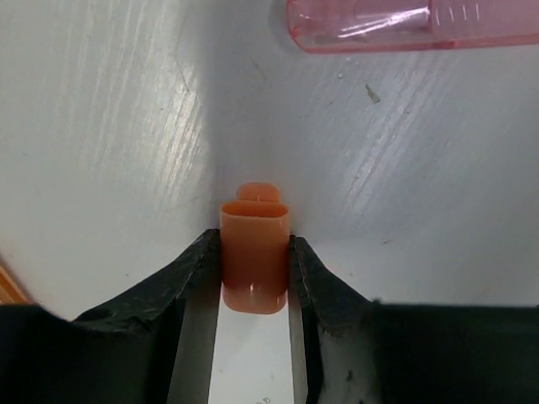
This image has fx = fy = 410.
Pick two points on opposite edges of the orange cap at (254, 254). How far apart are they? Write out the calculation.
Physical span ≈ 4.6 cm
Opposite edges: (254, 182), (254, 312)
Apparent span = 312 - 182 = 130 px
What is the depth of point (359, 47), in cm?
11.1
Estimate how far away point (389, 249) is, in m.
0.156
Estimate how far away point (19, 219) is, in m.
0.152
